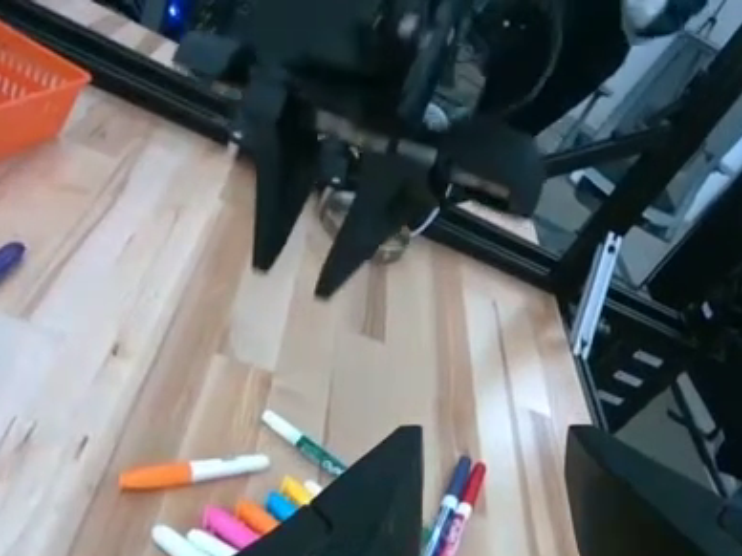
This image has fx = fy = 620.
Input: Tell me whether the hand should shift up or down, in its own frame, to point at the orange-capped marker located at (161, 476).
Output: down
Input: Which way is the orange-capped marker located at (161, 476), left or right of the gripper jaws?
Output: left
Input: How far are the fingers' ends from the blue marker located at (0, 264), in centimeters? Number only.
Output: 40.8
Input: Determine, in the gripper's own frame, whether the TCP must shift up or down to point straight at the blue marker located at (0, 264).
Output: down
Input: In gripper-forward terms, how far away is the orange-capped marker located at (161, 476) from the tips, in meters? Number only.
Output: 0.205
